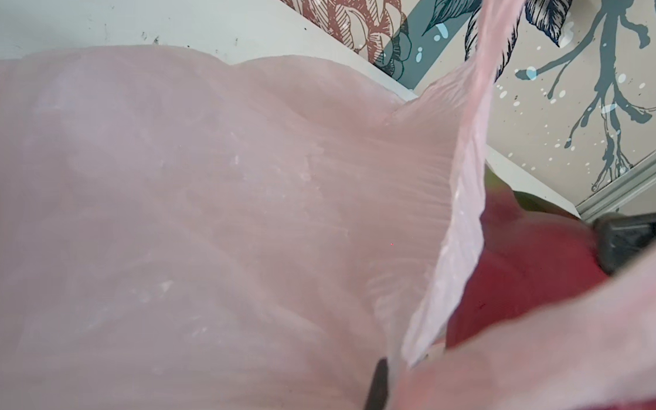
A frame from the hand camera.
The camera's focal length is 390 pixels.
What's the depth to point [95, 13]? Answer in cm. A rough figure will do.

34 cm

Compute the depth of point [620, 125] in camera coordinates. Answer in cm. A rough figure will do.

72 cm

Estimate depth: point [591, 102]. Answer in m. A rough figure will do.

0.68 m

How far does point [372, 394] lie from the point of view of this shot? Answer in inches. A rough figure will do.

3 in

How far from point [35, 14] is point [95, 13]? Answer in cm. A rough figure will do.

4 cm

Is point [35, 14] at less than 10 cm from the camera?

no

